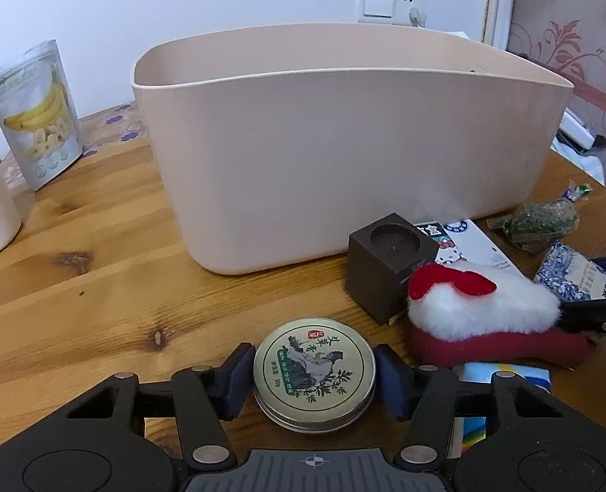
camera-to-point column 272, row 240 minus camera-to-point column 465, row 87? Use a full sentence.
Along the optical axis, point column 272, row 240 is offset behind point column 465, row 87 by 0.040m.
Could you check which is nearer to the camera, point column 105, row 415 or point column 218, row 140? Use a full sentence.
In the depth comparison of point column 105, row 415 and point column 218, row 140, the closer one is point column 105, row 415.
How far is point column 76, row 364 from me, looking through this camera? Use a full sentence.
The camera sees point column 76, row 364 at a depth of 0.158m.
